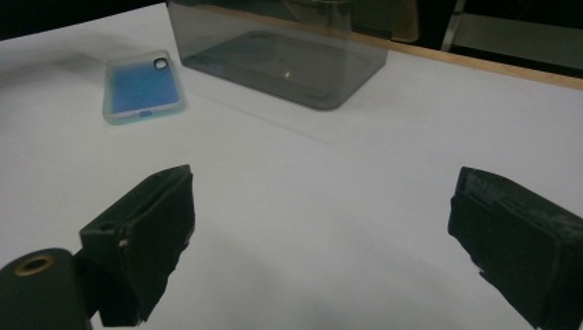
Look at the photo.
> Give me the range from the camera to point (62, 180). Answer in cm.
22 cm.
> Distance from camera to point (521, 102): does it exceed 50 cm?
No.
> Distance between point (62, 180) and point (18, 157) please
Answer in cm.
6 cm.
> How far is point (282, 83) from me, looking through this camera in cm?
30 cm.
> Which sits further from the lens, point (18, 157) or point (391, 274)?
Point (18, 157).
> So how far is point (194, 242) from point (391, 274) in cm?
12 cm.
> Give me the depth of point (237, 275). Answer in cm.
16 cm.
